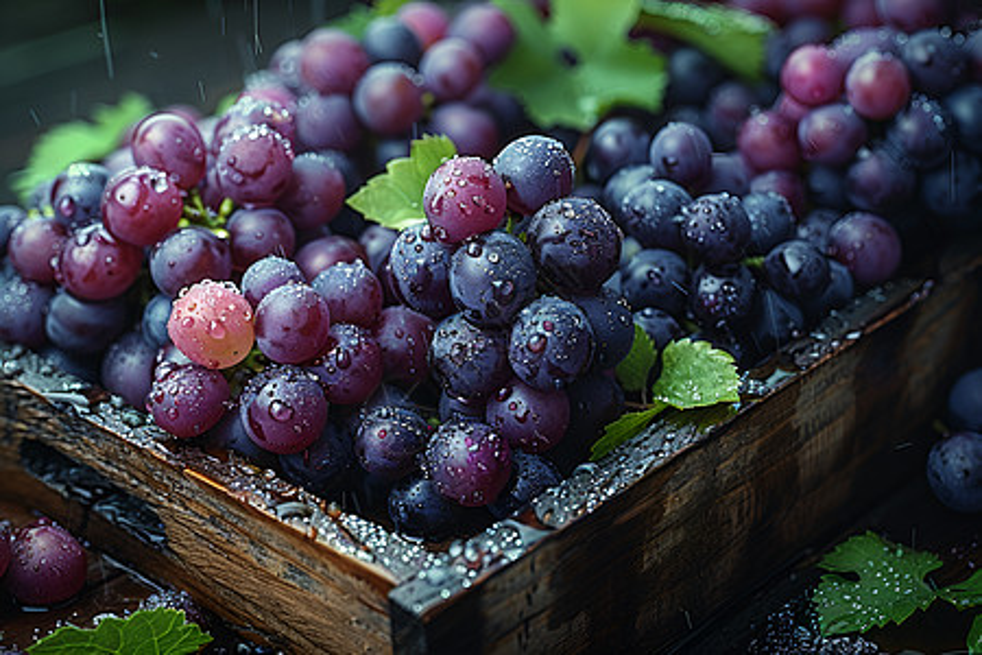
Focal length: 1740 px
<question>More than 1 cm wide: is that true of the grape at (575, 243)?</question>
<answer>Yes.</answer>
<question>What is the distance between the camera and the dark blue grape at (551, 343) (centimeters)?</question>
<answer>About 36.2 cm from the camera.</answer>
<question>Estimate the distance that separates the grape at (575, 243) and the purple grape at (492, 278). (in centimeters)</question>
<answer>~2.0 cm</answer>
